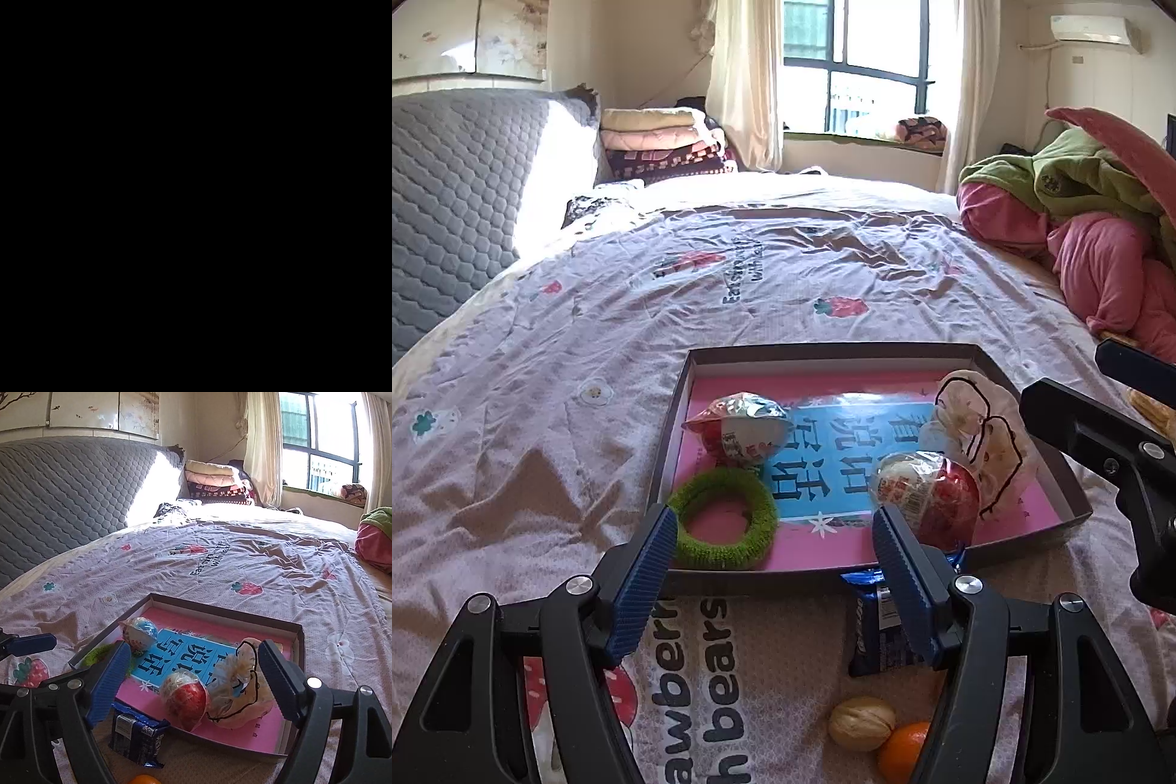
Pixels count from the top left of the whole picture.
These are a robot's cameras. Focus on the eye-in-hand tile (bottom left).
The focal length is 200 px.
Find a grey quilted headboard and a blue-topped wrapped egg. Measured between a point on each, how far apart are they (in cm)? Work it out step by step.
Grey quilted headboard: at (35, 499), depth ~ 53.2 cm
Blue-topped wrapped egg: at (138, 632), depth ~ 27.2 cm
Offset in the image plane ~ 69.1 cm
Depth offset = 53.2 - 27.2 = 26.0 cm
Distance = sqrt(offset in the image plane**2 + depth offset**2) = sqrt(69.1**2 + 26.0**2) = 73.8 cm
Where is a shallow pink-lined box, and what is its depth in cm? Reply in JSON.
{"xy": [297, 631], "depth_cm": 30.1}
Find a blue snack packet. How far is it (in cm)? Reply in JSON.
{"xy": [138, 735], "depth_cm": 15.0}
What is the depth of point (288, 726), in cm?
17.1
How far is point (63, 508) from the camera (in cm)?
67.3
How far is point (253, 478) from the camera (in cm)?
215.8
